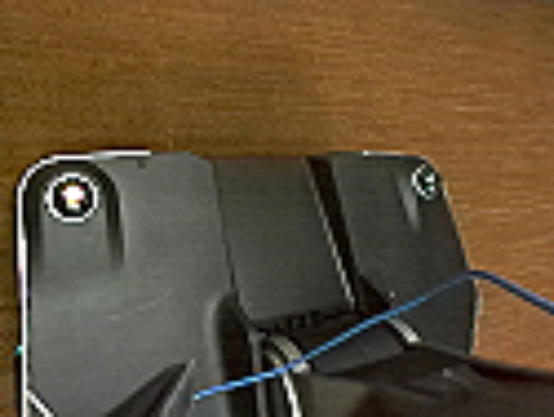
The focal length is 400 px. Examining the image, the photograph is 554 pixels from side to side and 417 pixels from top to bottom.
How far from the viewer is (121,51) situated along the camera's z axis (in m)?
0.823

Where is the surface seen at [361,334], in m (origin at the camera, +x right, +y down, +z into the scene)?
(0.093, 0.141, 0.457)

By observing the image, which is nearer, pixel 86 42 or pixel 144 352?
pixel 144 352

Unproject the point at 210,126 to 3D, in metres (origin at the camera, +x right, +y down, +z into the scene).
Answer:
(-0.121, -0.149, 0.723)

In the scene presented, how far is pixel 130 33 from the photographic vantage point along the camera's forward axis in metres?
0.844

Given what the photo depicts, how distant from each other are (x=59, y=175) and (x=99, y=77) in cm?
43.9

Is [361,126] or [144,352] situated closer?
[144,352]

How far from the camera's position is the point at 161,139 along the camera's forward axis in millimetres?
672

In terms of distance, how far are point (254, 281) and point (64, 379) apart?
24.6 cm

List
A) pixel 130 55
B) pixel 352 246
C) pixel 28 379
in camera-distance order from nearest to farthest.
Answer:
pixel 28 379
pixel 352 246
pixel 130 55

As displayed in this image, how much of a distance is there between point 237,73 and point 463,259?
0.539 metres

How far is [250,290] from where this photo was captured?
528 millimetres

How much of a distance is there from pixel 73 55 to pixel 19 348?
58.7 cm

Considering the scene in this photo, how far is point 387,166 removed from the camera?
0.674m

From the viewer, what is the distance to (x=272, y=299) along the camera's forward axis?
0.537 metres

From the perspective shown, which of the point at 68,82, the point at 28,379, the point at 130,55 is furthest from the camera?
the point at 130,55

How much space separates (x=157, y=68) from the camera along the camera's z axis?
2.685 feet

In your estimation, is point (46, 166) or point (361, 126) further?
point (361, 126)

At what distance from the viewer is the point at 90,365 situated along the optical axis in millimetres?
406

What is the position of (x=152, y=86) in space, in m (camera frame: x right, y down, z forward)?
(-0.249, -0.244, 0.789)

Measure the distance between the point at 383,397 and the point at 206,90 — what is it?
0.624 meters

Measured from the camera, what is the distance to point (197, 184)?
51.2 centimetres

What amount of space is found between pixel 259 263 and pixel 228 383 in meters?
0.170
